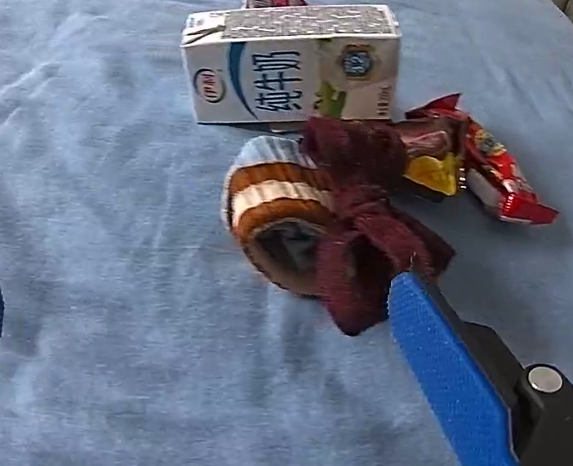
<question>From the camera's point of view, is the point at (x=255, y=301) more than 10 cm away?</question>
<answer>yep</answer>
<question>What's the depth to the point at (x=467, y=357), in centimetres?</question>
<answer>8.9 cm</answer>
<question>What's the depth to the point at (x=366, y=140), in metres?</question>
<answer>0.209 m</answer>
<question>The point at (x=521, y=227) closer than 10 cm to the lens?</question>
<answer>nope</answer>
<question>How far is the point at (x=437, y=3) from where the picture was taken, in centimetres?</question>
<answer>49.3 cm</answer>
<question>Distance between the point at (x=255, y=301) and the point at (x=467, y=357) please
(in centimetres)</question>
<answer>12.3 cm</answer>
